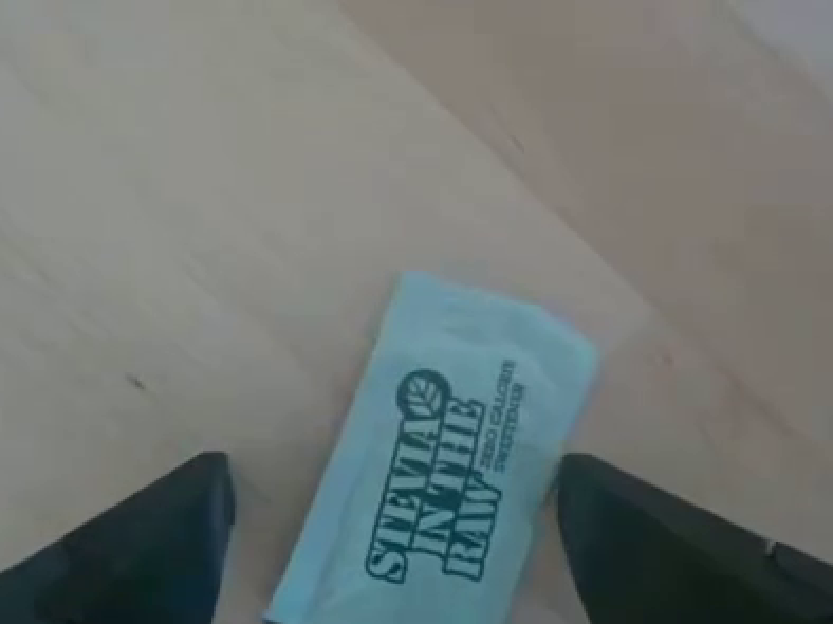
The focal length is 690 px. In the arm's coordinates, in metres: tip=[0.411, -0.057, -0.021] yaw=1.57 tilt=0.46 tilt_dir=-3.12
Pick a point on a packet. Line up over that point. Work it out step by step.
Packet: pixel (455, 498)
Going straight down, the gripper lands at: (404, 497)
Gap right in the picture ≈ 0.006 m
Gap up in the picture ≈ 0.001 m
Picture right, in the arm's axes = (cos(yaw), sin(yaw)) = (cos(1.57), sin(1.57)) = (0.001, 1.000)
Picture up, in the arm's axes = (-sin(yaw), cos(yaw)) = (-1.000, 0.001)
Move = gap right * picture right + gap up * picture up = 0.006 * (0.001, 1.000) + 0.001 * (-1.000, 0.001) = (-0.001, 0.006) m
Target = tip + move = (0.411, -0.057) + (-0.001, 0.006) = (0.410, -0.051) m
Length of the move = sqrt((-0.001)^2 + 0.006^2) = 0.006 m
Lined up already (within 0.02 m)? 0.006 < 0.02, so yes
